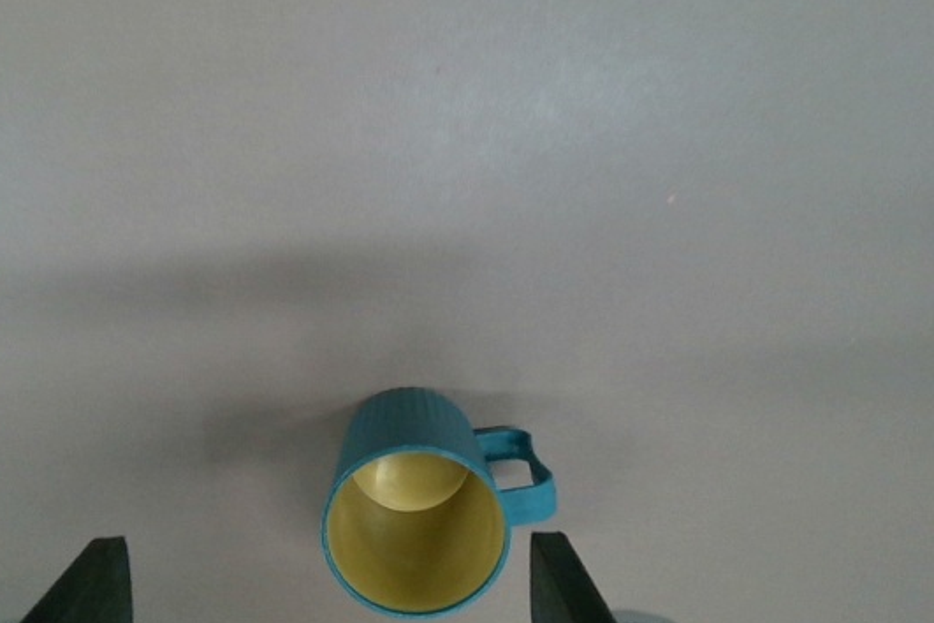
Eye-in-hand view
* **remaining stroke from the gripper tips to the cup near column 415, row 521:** 20.1 centimeters
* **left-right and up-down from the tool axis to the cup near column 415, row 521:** right: 3.5 centimeters, down: 8.7 centimeters
